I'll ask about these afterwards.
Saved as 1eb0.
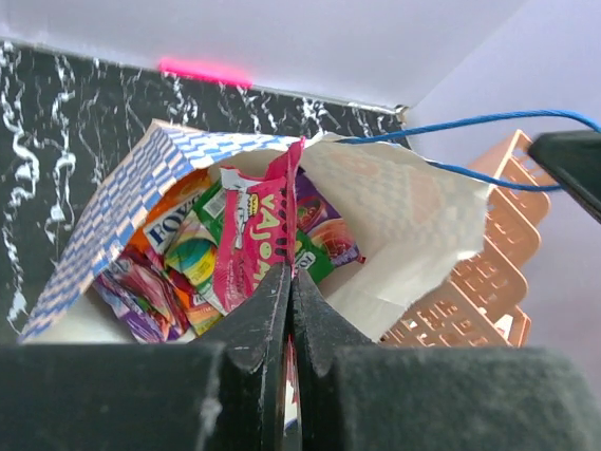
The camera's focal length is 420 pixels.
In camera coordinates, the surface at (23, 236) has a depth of 43 centimetres.
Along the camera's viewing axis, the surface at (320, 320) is 9 centimetres out.
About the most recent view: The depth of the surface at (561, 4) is 72 centimetres.
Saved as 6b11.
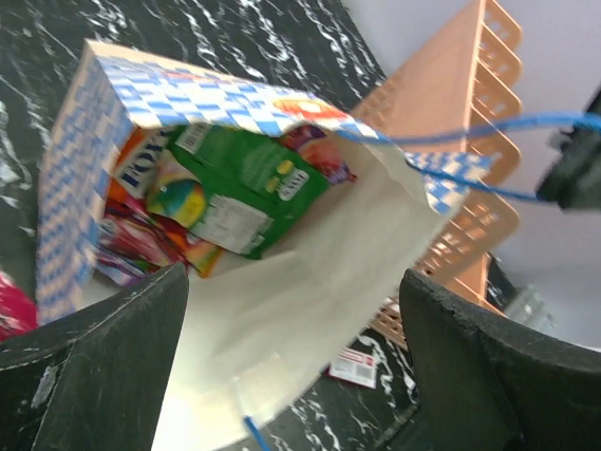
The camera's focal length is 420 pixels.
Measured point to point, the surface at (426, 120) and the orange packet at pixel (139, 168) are 29 centimetres apart.
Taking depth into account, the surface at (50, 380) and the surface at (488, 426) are 8 centimetres apart.
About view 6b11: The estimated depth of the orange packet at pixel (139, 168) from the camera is 41 centimetres.
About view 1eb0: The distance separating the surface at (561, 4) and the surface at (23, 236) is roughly 90 centimetres.
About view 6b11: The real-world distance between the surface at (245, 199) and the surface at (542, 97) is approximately 58 centimetres.
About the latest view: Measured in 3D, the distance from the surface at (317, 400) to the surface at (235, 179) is 27 centimetres.
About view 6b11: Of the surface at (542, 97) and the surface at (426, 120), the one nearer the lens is the surface at (426, 120).
